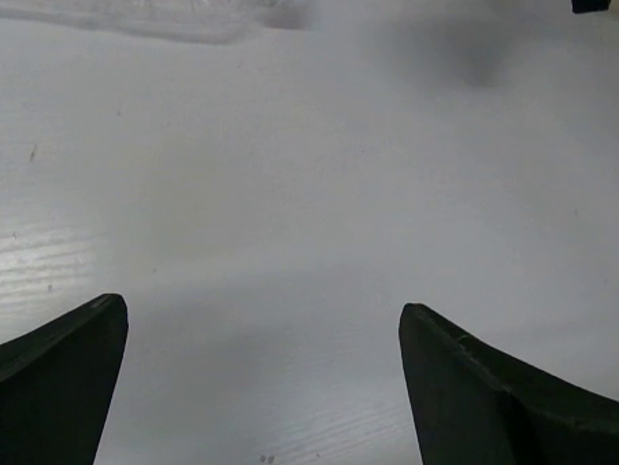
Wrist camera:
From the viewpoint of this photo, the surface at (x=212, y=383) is 0.298 meters away.
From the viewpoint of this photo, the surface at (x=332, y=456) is 0.324 meters away.
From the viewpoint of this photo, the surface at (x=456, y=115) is 0.397 meters away.
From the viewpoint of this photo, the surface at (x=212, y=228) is 0.309 meters away.
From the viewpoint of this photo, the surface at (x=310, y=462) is 0.317 meters away.
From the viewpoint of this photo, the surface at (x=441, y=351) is 0.109 meters away.
